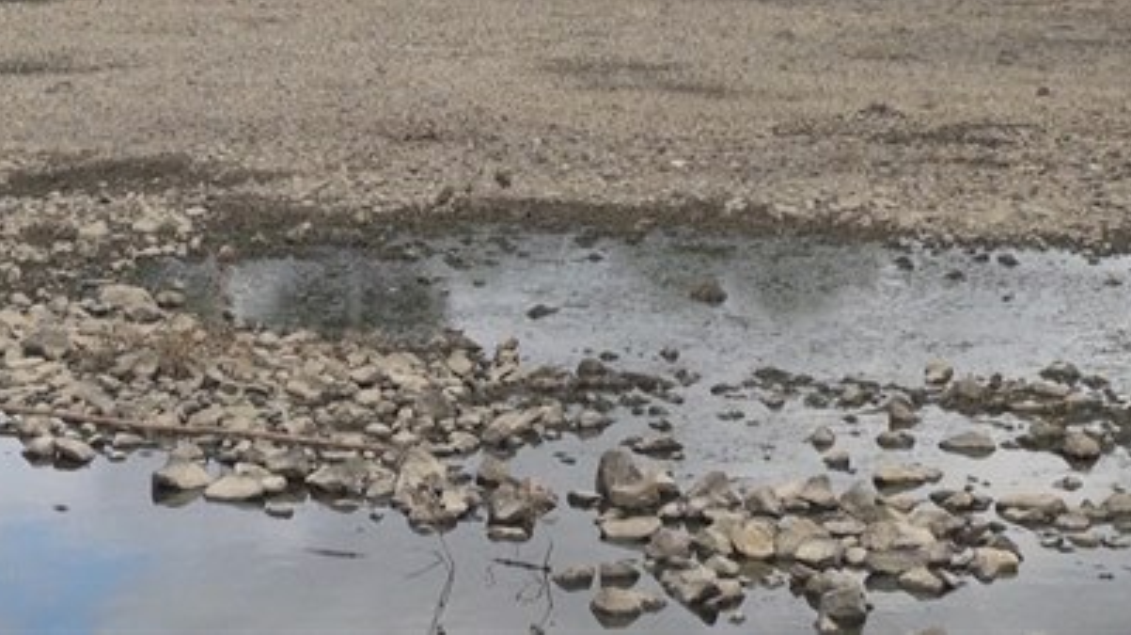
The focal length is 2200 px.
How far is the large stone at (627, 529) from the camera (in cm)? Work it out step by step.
Edges: (600, 530), (661, 525)
Real size ≈ 29.1 cm
Apparent size = sqrt((661 - 600)^2 + (530 - 525)^2) = 61 px
Depth = focal length * real size / apparent size = 2200 * 29.1 / 61 = 1049.5 cm
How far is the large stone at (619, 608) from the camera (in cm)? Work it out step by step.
Edges: (590, 606), (656, 606)
Real size ≈ 29.1 cm
Apparent size = 656 - 590 = 66 px
Depth = focal length * real size / apparent size = 2200 * 29.1 / 66 = 970.0 cm
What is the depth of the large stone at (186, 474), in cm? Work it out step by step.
Edges: (153, 476), (212, 477)
Real size ≈ 30.2 cm
Apparent size = sqrt((212 - 153)^2 + (477 - 476)^2) = 59 px
Depth = focal length * real size / apparent size = 2200 * 30.2 / 59 = 1126.1 cm
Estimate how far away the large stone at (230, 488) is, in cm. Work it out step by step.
Edges: (204, 489), (266, 491)
Real size ≈ 31.2 cm
Apparent size = sqrt((266 - 204)^2 + (491 - 489)^2) = 62 px
Depth = focal length * real size / apparent size = 2200 * 31.2 / 62 = 1107.1 cm
